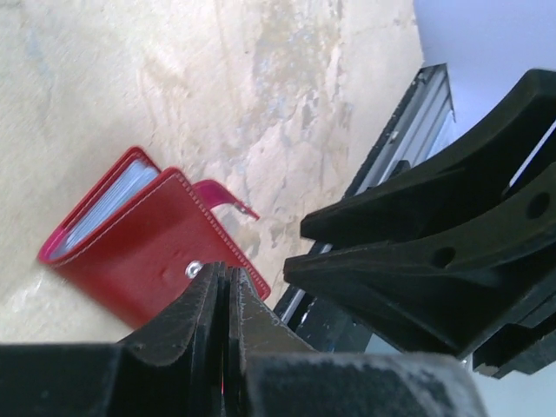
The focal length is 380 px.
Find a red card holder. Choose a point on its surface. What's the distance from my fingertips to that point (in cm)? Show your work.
Where the fingertips would meet: pixel (227, 272), depth ≈ 14.8 cm
Red card holder: pixel (129, 264), depth ≈ 17.5 cm
Ahead = object depth − fingertip depth = 17.5 − 14.8 = 2.7 cm
Right of the fingertips ≈ -4.7 cm
Down from the fingertips ≈ 0.1 cm
Distance = √(ahead² + right² + down²) = √(2.7² + (-4.7)² + 0.1²) = 5.4 cm
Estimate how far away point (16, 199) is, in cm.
16.6
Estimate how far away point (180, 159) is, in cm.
22.9
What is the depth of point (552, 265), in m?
0.105
